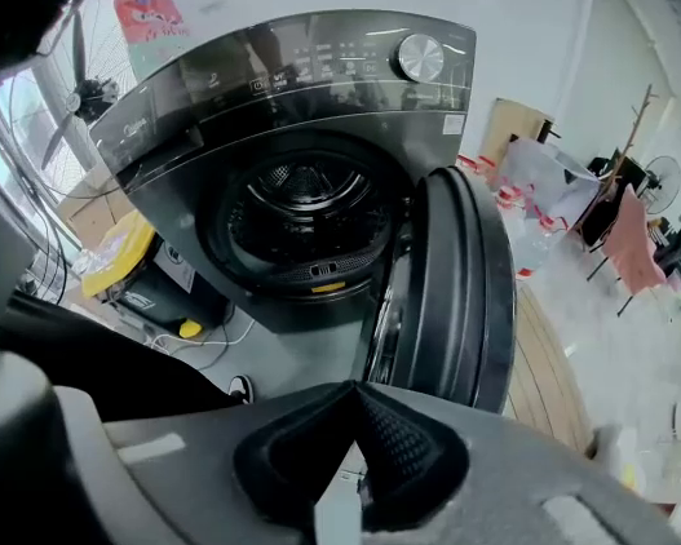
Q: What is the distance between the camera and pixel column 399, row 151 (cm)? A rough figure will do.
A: It's roughly 28 cm from the lens.
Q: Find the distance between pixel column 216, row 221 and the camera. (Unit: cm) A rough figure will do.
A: Roughly 33 cm.
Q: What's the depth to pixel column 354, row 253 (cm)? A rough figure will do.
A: The depth is 54 cm.
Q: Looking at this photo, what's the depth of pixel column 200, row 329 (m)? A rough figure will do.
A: Pixel column 200, row 329 sits about 0.79 m away.
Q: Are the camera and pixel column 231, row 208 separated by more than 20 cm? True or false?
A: True.
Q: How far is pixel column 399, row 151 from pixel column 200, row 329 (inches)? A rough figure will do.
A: Around 40 in.
